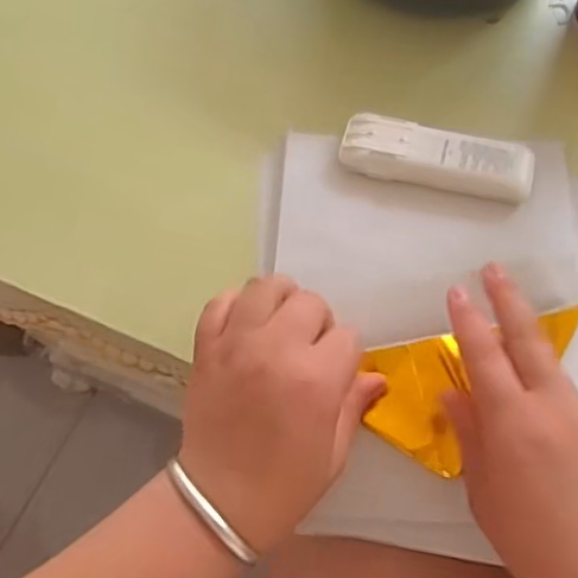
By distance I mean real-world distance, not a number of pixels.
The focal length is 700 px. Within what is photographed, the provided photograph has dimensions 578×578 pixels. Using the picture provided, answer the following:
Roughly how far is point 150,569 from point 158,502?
2.7cm

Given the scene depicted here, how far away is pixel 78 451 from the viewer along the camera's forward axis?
929 millimetres

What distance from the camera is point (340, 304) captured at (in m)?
0.42

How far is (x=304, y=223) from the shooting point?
437 millimetres

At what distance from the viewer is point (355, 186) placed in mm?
442

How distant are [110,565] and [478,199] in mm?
285

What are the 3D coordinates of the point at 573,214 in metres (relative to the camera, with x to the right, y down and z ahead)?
(0.183, -0.048, 0.427)

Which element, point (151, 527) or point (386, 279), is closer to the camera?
point (151, 527)

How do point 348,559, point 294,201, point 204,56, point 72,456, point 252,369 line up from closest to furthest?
point 252,369 < point 348,559 < point 294,201 < point 204,56 < point 72,456

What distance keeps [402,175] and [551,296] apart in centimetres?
12.0

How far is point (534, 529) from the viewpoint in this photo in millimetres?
308

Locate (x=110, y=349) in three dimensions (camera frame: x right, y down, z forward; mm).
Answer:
(-115, 38, 479)

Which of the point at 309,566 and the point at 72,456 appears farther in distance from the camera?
the point at 72,456

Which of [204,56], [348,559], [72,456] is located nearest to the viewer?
[348,559]

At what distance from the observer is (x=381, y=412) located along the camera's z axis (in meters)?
0.39

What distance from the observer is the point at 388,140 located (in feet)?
1.47

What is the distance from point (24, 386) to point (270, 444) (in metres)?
0.82

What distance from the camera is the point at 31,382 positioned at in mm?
1057

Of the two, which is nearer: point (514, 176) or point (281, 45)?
point (514, 176)

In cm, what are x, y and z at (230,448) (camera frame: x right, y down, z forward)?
(-2.5, 7.1, 32.7)

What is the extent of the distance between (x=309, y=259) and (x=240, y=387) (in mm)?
122

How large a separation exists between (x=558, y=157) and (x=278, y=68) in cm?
21.9

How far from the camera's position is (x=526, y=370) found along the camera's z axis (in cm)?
32.5
